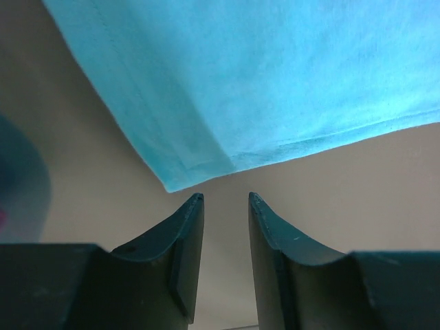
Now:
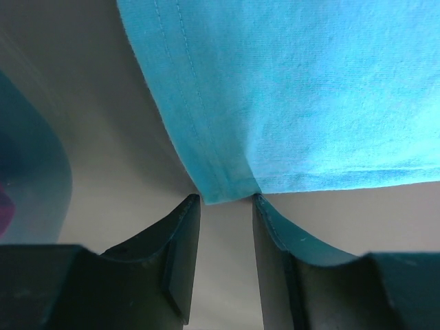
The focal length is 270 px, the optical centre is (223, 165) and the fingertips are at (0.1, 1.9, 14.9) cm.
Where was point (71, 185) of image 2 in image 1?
[51, 188]
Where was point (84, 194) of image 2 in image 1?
[63, 194]
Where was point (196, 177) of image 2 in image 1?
[156, 168]
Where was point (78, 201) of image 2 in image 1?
[59, 202]
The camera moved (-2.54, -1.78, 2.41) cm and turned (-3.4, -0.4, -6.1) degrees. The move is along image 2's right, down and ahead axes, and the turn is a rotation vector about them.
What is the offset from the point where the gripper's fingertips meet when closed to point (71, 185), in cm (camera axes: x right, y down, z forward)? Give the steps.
Match in image 1: (51, 188)
Lens distortion: small
With the camera's turn undone = (51, 188) rotated by (3.4, 0.4, 6.1) degrees = (53, 154)
Parallax in y = 154 - 185 = -31 px
Pixels from centre = 154 - 165 = -11 px
Depth = (focal length · move down - pixels from centre · move ahead) / parallax = (270 · (-1.78) - (-11) · 2.41) / (-31) = (-480.6 - (-26.51)) / (-31) = -454.09 / (-31) = 14.6 cm
Right of the camera = (x - centre x) · depth / focal length = (71 - 223) · 14.6 / 270 = -8.2 cm
Down from the camera = (y - centre y) · depth / focal length = (185 - 165) · 14.6 / 270 = 1.1 cm
Offset = (right, down, depth) - fingertips = (-8.2, 1.1, 14.6) - (0.1, 1.9, 14.9) = (-8.3, -0.8, -0.3) cm
If I closed now, would that point be between the fingertips? no
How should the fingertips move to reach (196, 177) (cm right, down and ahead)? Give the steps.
Match in image 1: (156, 168)
Lens distortion: small
With the camera's turn undone = (156, 168) rotated by (3.4, 0.4, 6.1) degrees = (159, 145)
Parallax in x = 159 - 196 = -37 px
Pixels from centre = 159 - 223 = -64 px
Depth = (focal length · move right - pixels from centre · move ahead) / parallax = (270 · (-2.54) - (-64) · 2.41) / (-37) = (-685.8 - (-154.24)) / (-37) = -531.56 / (-37) = 14.4 cm
Right of the camera = (x - centre x) · depth / focal length = (196 - 223) · 14.4 / 270 = -1.4 cm
Down from the camera = (y - centre y) · depth / focal length = (177 - 165) · 14.4 / 270 = 0.6 cm
Offset = (right, down, depth) - fingertips = (-1.4, 0.6, 14.4) - (0.1, 1.9, 14.9) = (-1.5, -1.3, -0.5) cm
If I closed now, would that point be between the fingertips? maybe
